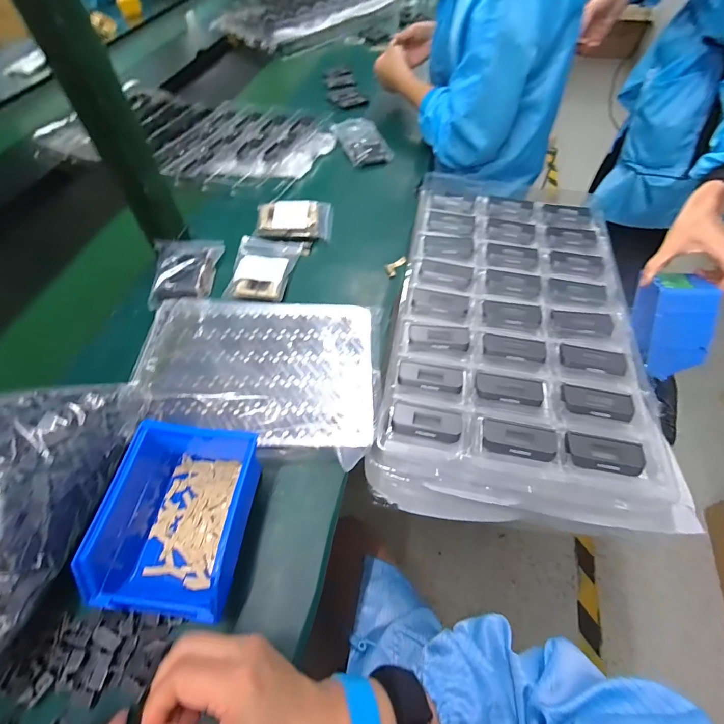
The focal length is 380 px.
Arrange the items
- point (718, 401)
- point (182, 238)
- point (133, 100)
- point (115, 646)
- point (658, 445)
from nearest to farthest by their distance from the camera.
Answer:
1. point (115, 646)
2. point (658, 445)
3. point (182, 238)
4. point (133, 100)
5. point (718, 401)

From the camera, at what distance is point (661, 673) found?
880 millimetres

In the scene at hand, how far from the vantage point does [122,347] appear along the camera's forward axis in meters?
0.481

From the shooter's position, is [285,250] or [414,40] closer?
[285,250]

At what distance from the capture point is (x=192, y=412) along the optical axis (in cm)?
40.8

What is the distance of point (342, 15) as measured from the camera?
1142 millimetres

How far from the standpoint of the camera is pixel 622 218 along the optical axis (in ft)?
3.269

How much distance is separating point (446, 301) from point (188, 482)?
379mm

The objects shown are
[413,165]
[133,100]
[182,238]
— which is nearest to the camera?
[182,238]

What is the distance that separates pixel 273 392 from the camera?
0.424 metres

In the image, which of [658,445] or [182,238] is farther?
[182,238]

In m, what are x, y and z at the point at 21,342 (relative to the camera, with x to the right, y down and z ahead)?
(-0.429, -0.025, 0.484)

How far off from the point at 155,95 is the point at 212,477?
3.131ft

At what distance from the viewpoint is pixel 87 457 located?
0.334m

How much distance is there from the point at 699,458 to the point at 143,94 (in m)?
1.913

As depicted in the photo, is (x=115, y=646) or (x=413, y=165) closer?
(x=115, y=646)

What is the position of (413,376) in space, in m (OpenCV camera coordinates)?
(0.060, 0.017, 0.450)

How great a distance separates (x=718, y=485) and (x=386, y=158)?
138.5 centimetres

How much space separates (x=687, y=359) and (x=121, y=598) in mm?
687

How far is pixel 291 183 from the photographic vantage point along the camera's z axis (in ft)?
2.191

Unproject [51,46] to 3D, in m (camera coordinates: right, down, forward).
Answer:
(-0.294, -0.298, 0.363)

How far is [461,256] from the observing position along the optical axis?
57.7 centimetres

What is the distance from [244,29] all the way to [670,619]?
198.2cm
